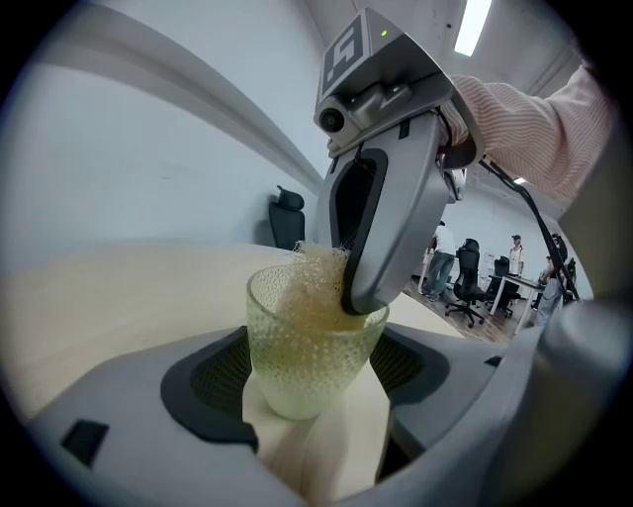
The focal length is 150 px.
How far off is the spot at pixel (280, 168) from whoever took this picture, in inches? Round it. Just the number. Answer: 43
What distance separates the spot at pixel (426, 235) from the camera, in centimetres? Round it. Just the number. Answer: 7
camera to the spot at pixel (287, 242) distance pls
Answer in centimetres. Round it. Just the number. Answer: 107
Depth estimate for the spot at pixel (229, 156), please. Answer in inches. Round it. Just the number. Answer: 26
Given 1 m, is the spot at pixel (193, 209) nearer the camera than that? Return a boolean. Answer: True
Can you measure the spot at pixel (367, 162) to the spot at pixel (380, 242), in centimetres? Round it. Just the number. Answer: 7
